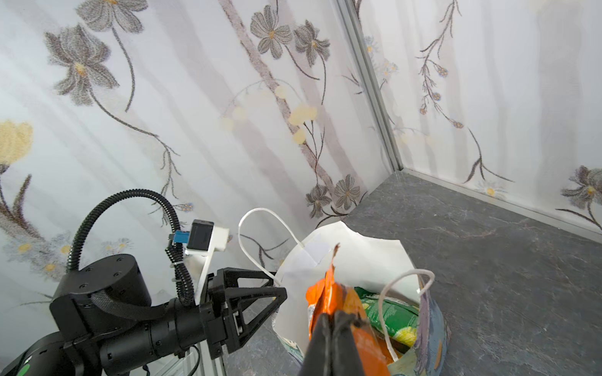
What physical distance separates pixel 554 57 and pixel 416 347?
0.466 metres

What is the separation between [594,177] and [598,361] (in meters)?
0.282

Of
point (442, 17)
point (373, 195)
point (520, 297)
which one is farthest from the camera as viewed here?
point (373, 195)

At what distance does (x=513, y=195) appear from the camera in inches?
22.14

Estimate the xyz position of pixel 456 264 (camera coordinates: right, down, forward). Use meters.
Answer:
(0.337, 0.153, 0.526)

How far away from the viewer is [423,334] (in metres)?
0.259

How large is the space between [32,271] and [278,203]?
1.626 ft

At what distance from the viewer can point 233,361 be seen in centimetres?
64.4

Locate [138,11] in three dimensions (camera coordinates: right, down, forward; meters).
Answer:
(-0.296, -0.307, 0.511)

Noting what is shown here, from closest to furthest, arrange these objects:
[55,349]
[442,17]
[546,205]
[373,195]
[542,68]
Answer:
[55,349] < [542,68] < [442,17] < [546,205] < [373,195]

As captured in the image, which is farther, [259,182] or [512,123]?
[259,182]

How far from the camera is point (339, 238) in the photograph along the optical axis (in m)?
0.419

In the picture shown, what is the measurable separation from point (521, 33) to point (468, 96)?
0.149 m

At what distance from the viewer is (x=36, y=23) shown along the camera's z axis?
0.467 m

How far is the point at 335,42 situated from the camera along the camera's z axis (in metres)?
0.678

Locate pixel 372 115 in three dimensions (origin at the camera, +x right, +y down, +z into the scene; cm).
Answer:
(23.2, -21.7, 79.4)

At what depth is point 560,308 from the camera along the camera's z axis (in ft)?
1.265

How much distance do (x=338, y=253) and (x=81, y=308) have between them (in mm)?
318

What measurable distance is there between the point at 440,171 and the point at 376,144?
0.214 meters

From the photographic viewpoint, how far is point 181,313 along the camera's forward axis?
0.338 m

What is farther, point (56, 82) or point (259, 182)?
point (259, 182)

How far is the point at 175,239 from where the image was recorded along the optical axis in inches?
13.45

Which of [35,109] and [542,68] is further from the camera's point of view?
[35,109]
